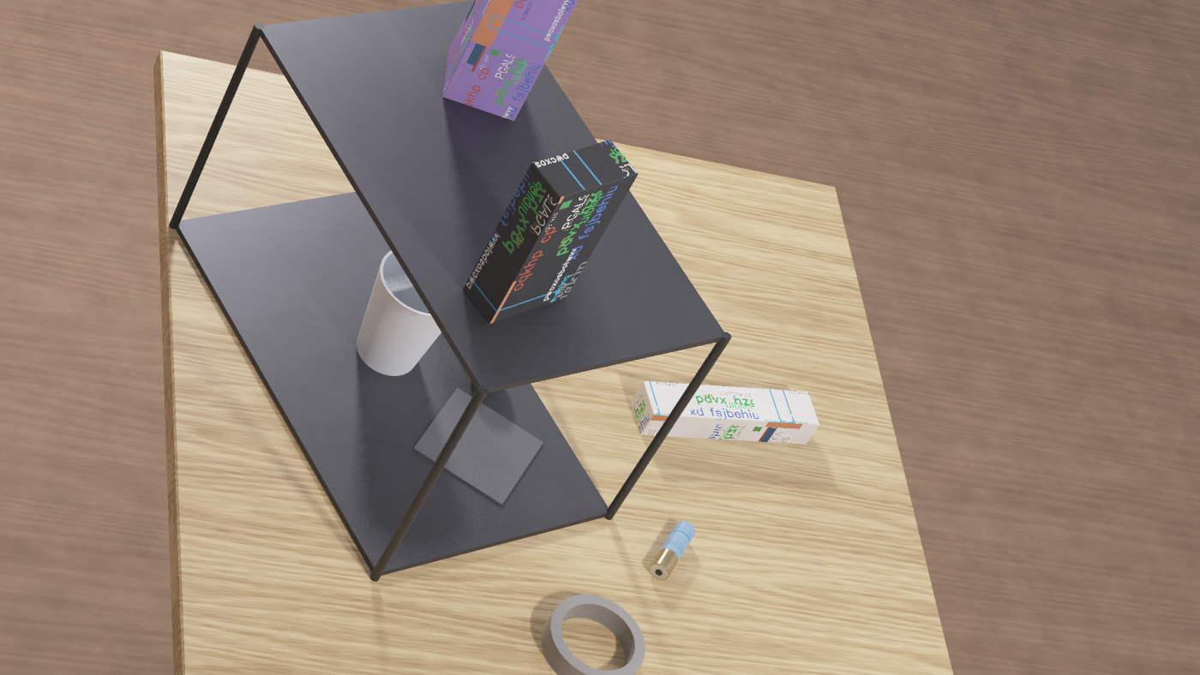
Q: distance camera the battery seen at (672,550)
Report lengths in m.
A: 2.80
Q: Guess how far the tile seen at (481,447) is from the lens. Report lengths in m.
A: 2.81
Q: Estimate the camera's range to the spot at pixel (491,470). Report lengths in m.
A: 2.79
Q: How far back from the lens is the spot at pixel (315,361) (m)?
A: 2.80
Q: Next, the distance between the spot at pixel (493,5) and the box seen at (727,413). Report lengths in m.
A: 0.56
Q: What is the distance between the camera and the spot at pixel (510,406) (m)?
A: 2.86
